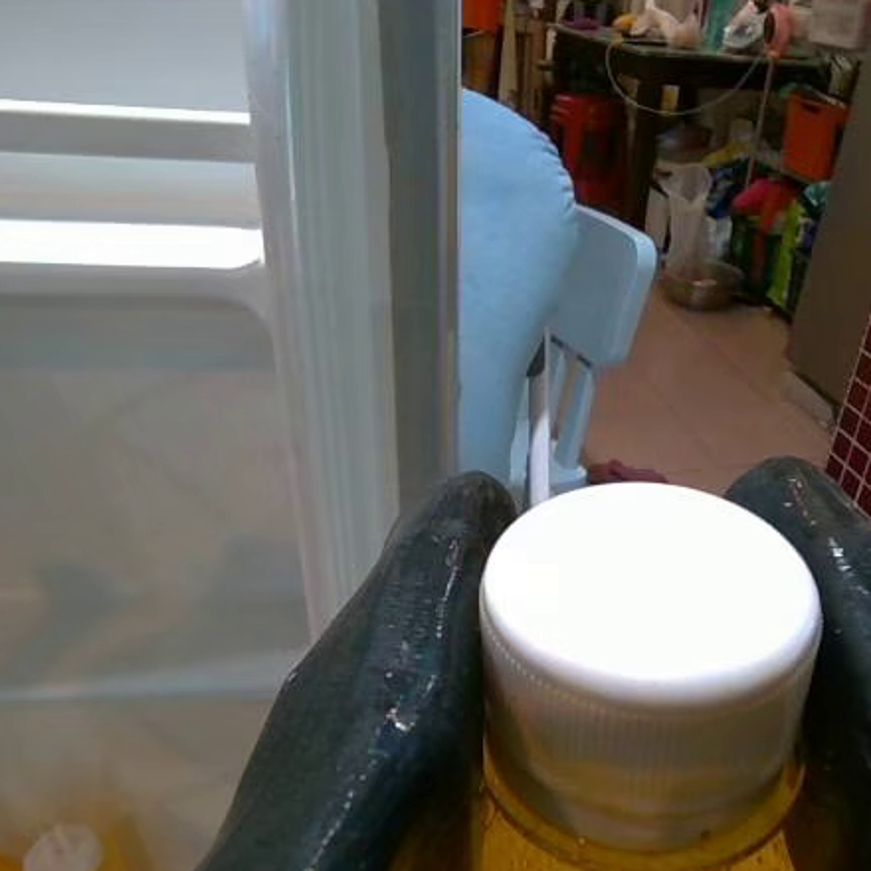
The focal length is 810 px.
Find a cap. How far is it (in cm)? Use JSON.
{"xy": [652, 622], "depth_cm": 6.3}
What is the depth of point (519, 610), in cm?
6.5
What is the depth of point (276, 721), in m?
0.06
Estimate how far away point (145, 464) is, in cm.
37.3
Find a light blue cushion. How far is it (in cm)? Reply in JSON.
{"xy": [515, 183], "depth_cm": 73.4}
